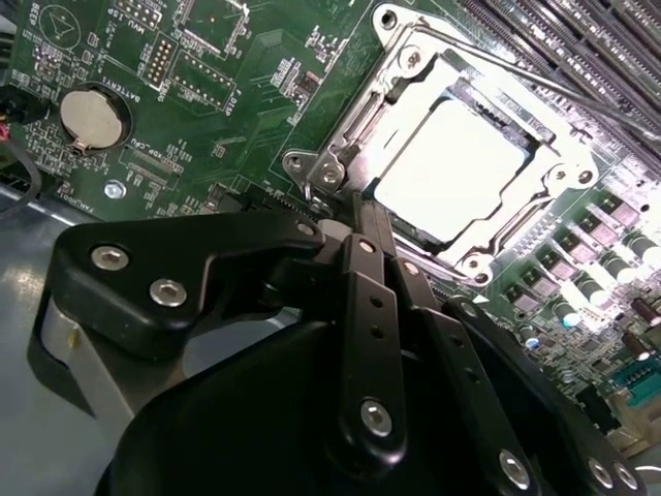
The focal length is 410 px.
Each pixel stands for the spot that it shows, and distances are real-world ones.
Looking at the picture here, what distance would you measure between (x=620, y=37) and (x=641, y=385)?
168 millimetres

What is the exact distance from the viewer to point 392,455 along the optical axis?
2.42 inches

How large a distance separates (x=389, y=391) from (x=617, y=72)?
13.4 centimetres

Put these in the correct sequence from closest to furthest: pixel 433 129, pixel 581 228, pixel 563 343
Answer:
pixel 433 129 → pixel 581 228 → pixel 563 343

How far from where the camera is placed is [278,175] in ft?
0.506

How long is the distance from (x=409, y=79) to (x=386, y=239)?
0.052m

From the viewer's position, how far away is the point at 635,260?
17.3cm

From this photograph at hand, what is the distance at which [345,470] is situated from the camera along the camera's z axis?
0.201 ft

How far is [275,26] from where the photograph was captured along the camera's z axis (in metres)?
0.129

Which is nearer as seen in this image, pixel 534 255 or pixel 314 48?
pixel 314 48

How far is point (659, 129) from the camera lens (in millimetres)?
145

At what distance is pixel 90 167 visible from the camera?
0.500 feet

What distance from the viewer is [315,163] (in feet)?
0.486

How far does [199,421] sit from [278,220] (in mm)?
62

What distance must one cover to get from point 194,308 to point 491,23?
121mm

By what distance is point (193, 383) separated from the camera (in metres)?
0.067

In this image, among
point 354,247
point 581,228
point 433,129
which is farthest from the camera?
point 581,228

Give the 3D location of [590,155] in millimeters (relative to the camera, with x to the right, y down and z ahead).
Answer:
(97, -33, 150)

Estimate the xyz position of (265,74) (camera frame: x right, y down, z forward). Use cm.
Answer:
(-2.1, -5.7, 13.6)

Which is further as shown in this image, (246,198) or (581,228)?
(581,228)

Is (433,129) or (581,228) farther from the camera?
(581,228)

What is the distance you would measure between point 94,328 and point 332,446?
1.82 inches

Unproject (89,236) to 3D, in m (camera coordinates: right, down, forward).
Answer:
(-0.046, -0.002, 0.079)
